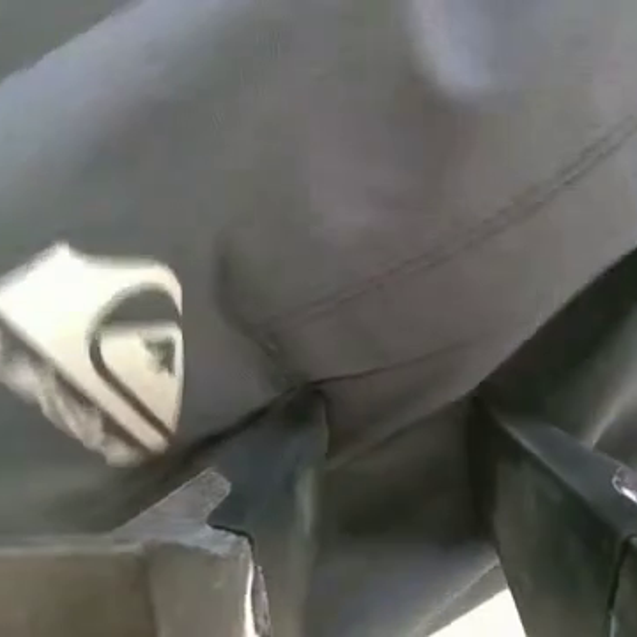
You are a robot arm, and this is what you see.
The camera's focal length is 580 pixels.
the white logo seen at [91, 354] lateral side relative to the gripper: Left.
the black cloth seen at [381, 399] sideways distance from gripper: 0.004 m left.
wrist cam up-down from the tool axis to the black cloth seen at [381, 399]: 0.010 m up.
